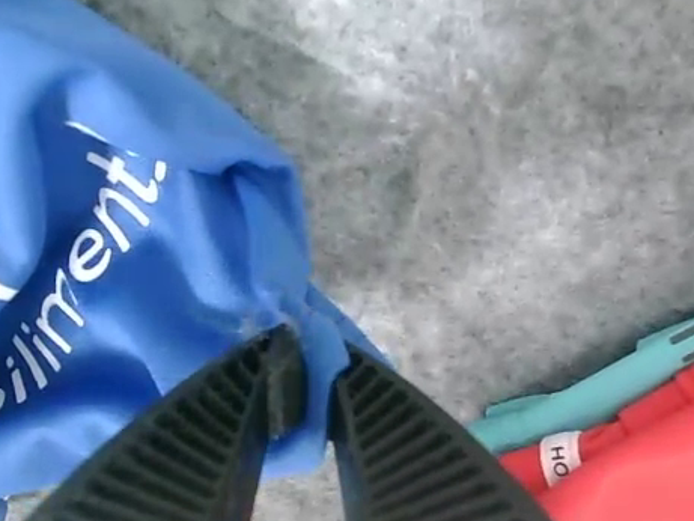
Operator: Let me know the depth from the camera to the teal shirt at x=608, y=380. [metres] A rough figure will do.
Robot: 0.18 metres
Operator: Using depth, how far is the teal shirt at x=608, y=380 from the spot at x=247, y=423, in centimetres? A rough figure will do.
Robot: 11 centimetres
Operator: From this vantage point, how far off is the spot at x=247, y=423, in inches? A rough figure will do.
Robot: 4 inches
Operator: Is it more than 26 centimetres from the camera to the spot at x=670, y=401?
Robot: no
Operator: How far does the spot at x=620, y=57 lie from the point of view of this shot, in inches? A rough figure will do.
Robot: 6 inches
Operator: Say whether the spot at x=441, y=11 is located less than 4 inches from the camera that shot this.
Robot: no
